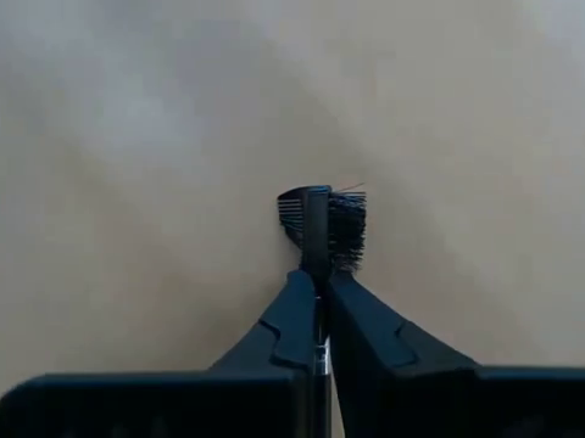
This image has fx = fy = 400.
true distance the spot at (x=9, y=132) to the spot at (x=76, y=260)	4 cm
range to the spot at (x=76, y=260)	9 cm
the spot at (x=369, y=296) observed depth	9 cm
the spot at (x=255, y=159) camera distance	9 cm
the spot at (x=9, y=132) depth from viewpoint	9 cm
depth to the spot at (x=377, y=323)	7 cm
camera-to-spot at (x=475, y=250) distance	9 cm
the spot at (x=255, y=159) to the spot at (x=39, y=59) dist	6 cm
